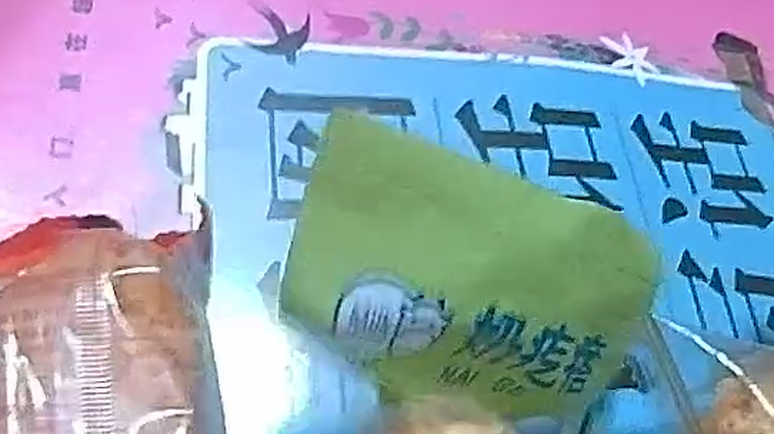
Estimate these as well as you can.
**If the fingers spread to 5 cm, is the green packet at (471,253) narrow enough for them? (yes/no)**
yes

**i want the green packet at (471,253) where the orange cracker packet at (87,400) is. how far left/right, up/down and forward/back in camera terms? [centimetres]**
left 6.2; down 2.4; forward 0.1

